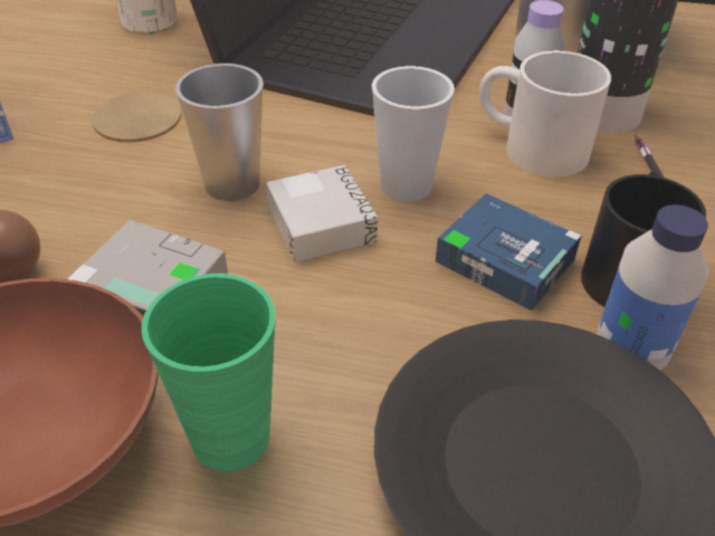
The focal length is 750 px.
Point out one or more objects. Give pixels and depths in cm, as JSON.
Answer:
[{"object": "cup", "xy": [211, 336], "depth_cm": 45.8}, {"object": "bottle", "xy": [657, 286], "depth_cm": 47.1}, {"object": "pencil", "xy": [647, 155], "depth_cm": 70.3}, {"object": "box", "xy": [507, 250], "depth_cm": 57.6}]

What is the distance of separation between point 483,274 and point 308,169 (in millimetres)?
207

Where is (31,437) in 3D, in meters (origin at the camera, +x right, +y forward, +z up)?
(-0.206, 0.478, -0.107)

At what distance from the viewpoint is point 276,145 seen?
2.366ft

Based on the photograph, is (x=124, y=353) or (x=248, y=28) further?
(x=248, y=28)

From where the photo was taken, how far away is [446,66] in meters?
0.811

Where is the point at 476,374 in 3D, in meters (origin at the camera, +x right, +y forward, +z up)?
(0.081, 0.511, -0.072)

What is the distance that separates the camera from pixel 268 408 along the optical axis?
449 mm

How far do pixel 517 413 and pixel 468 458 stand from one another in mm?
49

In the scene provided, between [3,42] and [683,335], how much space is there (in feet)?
2.553

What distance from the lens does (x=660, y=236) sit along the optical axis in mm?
463

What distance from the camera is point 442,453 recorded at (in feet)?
1.547

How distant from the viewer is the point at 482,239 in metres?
0.585

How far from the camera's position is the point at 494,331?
1.726 feet

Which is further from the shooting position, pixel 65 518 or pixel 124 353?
pixel 124 353

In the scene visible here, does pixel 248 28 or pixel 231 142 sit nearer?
pixel 231 142

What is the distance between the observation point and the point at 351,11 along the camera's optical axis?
90.3 cm

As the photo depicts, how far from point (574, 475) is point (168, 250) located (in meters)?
0.325
